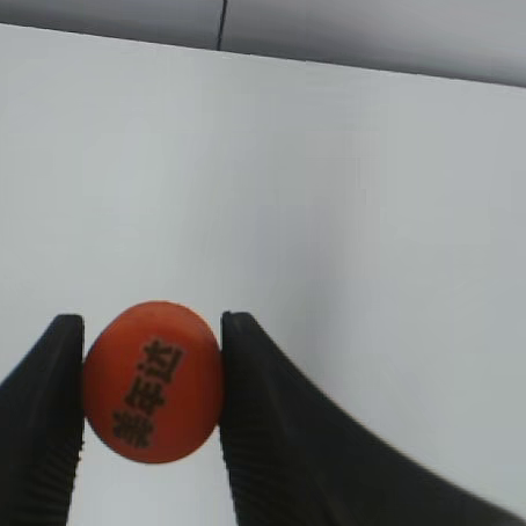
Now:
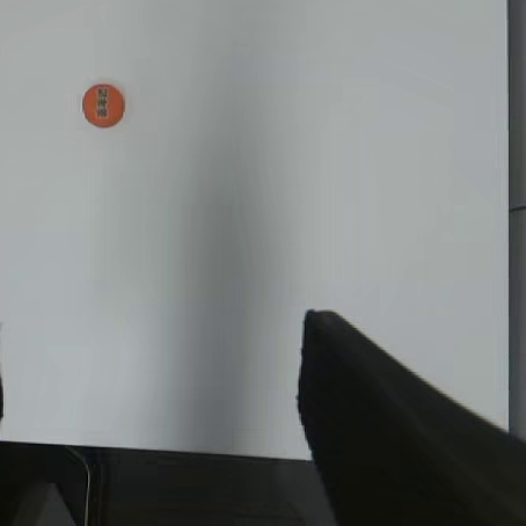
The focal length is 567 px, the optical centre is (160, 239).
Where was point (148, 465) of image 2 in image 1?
out of view
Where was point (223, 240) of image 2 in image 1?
out of view
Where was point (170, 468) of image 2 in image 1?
out of view
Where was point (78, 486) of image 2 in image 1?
out of view
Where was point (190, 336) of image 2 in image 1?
out of view
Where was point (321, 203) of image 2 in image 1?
out of view
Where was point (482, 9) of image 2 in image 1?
out of view
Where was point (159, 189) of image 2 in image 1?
out of view
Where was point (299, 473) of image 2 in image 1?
out of view
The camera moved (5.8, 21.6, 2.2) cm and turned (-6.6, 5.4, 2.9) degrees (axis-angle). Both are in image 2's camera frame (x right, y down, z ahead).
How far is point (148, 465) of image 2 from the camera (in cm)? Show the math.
In image 1: out of view, so can't triangulate
Estimated depth ≈ 108.2 cm
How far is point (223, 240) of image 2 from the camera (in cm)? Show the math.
In image 1: out of view, so can't triangulate
Estimated depth ≈ 41.1 cm
